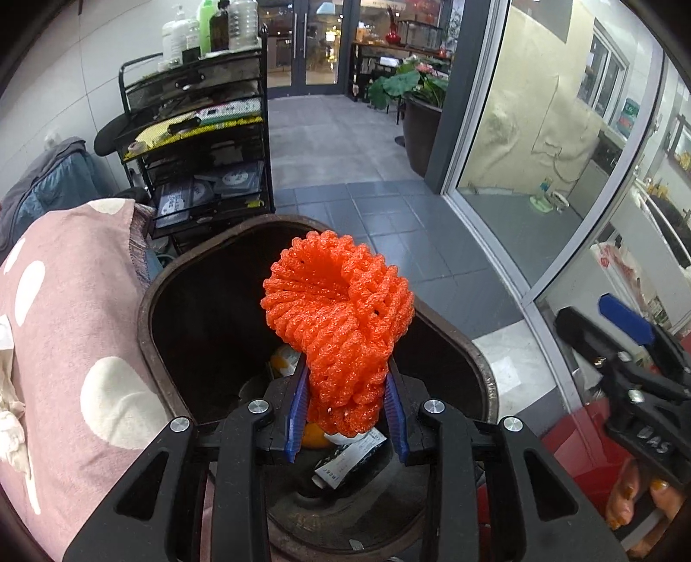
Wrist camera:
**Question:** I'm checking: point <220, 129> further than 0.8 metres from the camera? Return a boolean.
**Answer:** false

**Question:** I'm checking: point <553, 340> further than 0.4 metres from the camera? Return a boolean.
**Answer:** true

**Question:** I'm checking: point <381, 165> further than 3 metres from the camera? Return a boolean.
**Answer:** false

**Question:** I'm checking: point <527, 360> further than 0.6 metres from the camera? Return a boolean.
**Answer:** true

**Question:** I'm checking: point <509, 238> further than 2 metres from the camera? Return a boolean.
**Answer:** false

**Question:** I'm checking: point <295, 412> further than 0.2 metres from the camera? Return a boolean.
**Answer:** false

